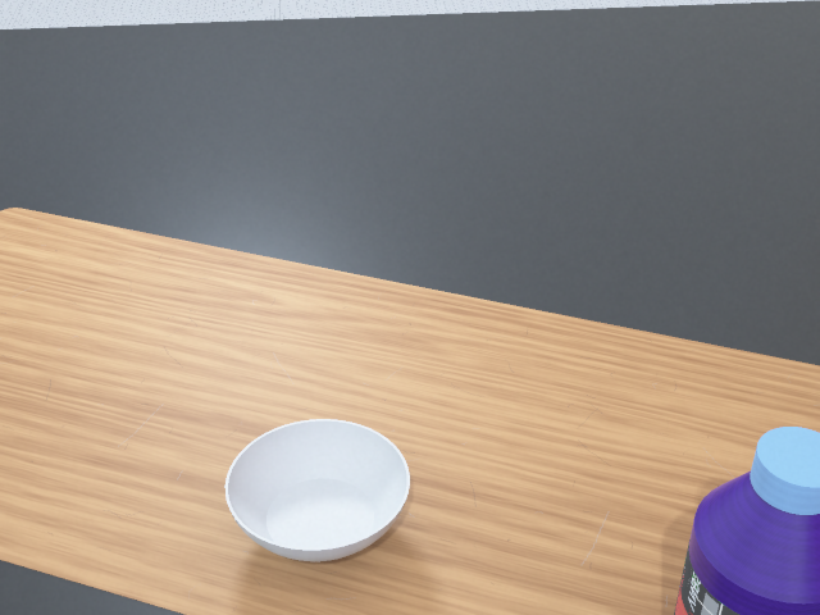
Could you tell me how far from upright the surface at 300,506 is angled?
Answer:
90°
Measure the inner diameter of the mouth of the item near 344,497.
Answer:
8.1 cm
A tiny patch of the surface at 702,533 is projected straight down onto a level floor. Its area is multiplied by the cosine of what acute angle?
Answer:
58°
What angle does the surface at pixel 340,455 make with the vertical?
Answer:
39°
